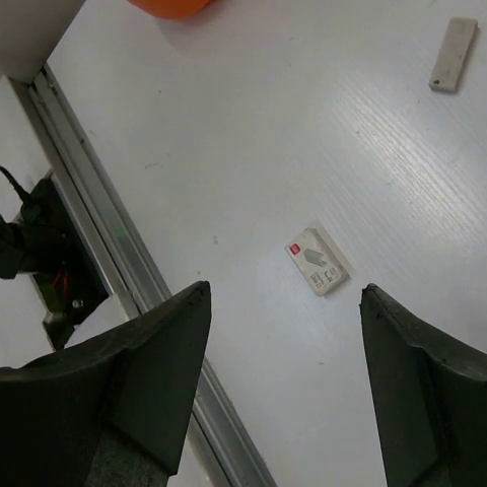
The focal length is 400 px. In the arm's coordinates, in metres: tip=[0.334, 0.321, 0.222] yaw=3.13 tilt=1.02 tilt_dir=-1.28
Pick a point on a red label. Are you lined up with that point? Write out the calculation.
Red label: at (294, 249)
Where the gripper would land if lowered straight down: (400, 282)
Gap right in the image ≈ -0.090 m
Gap up in the image ≈ 0.029 m
Image right, in the arm's axes = (cos(yaw), sin(yaw)) = (cos(3.13), sin(3.13)) = (-1.000, 0.012)
Image up, in the arm's axes = (-sin(yaw), cos(yaw)) = (-0.012, -1.000)
Move = gap right × image right + gap up × image up = -0.090 × (-1.000, 0.012) + 0.029 × (-0.012, -1.000) = (0.090, -0.030) m
Goal = tip + move = (0.334, 0.321) + (0.090, -0.030) = (0.424, 0.291) m
Distance to move = √(0.090² + (-0.030)²) = 0.095 m
Lined up (within 0.02 m)? 0.095 ≥ 0.02, so no
